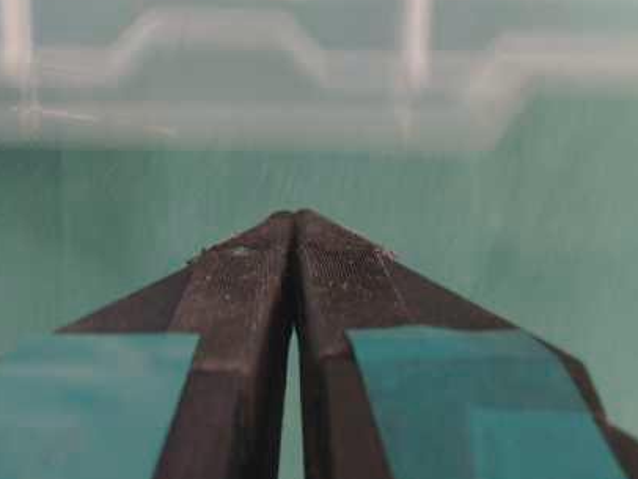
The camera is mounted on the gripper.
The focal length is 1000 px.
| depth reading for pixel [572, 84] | 0.20 m |
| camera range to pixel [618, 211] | 0.21 m |
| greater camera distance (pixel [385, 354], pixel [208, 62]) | pixel [208, 62] |
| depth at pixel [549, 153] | 0.21 m |
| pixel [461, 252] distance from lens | 0.21 m |
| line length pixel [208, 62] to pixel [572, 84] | 0.07 m |
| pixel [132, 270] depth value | 0.19 m |
